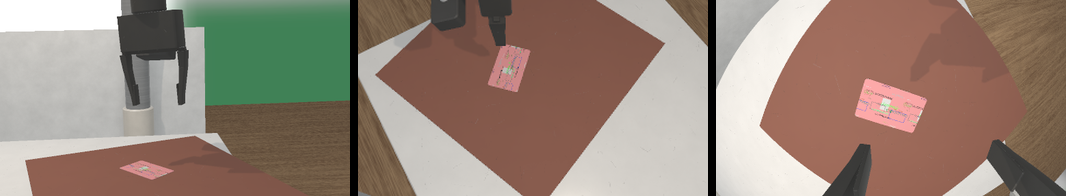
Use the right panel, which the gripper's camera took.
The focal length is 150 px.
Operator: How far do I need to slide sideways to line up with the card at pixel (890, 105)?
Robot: Left 3.3 centimeters.
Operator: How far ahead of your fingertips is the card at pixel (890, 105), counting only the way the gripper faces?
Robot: About 11.4 centimeters.
